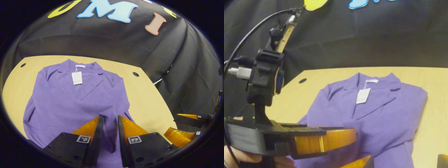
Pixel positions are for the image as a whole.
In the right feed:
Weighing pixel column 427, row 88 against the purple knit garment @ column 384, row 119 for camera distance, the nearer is the purple knit garment @ column 384, row 119.
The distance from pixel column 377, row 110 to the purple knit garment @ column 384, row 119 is 5.0 cm.
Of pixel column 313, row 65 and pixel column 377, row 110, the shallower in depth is pixel column 377, row 110.
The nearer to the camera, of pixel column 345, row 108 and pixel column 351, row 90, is pixel column 345, row 108.
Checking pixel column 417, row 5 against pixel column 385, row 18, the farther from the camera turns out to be pixel column 385, row 18.
